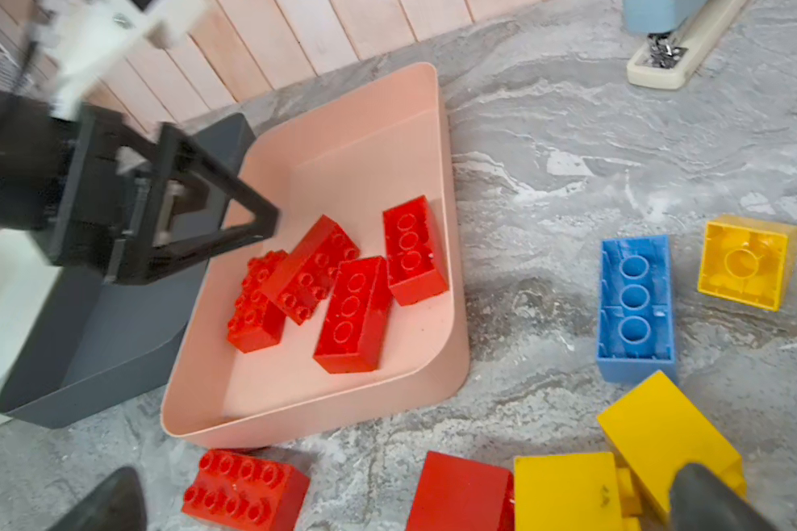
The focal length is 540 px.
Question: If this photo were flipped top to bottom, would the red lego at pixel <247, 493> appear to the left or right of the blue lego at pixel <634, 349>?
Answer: left

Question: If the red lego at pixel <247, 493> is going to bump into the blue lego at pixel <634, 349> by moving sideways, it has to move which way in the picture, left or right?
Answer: right

